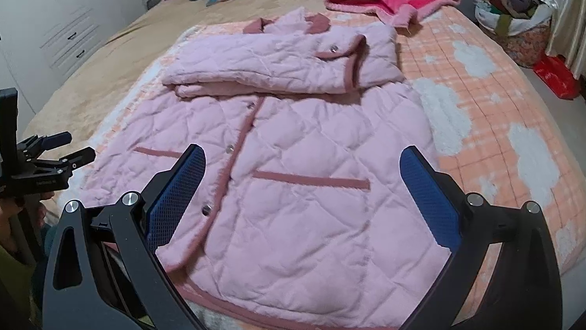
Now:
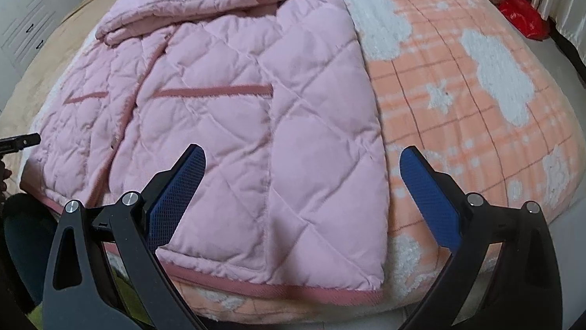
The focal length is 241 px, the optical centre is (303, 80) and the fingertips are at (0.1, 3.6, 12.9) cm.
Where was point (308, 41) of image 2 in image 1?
[397, 142]
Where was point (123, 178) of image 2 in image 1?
[224, 246]
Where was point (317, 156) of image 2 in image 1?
[407, 240]
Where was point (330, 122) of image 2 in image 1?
[414, 213]
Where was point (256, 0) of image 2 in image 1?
[345, 90]
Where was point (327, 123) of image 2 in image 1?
[413, 215]
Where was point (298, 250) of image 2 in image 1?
[388, 304]
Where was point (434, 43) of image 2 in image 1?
[487, 139]
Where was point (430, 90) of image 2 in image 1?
[482, 182]
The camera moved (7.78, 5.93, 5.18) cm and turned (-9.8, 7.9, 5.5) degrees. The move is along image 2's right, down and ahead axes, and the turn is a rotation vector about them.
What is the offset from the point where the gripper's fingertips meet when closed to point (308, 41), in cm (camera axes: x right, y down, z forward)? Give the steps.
Same point in image 1: (397, 142)
Lens distortion: too large to triangulate
Depth ≈ 25.2 cm
Right of the camera = (x - centre x) * depth / focal length = (308 - 303) * 25.2 / 241 = 0.5 cm
Down from the camera = (y - centre y) * depth / focal length = (41 - 80) * 25.2 / 241 = -4.1 cm
From the fingertips = (right, down, depth) - fingertips = (0.5, -4.1, 25.2) - (0.1, 3.6, 12.9) = (0.4, -7.7, 12.3) cm
Between the fingers? no
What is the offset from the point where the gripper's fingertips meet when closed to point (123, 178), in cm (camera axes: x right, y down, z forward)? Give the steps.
Same point in image 1: (224, 246)
Lens distortion: too large to triangulate
Depth ≈ 17.4 cm
Right of the camera ≈ -17.8 cm
Down from the camera ≈ 9.6 cm
From the fingertips = (right, down, depth) - fingertips = (-17.8, 9.6, 17.4) - (0.1, 3.6, 12.9) = (-17.9, 6.0, 4.5) cm
Between the fingers? no
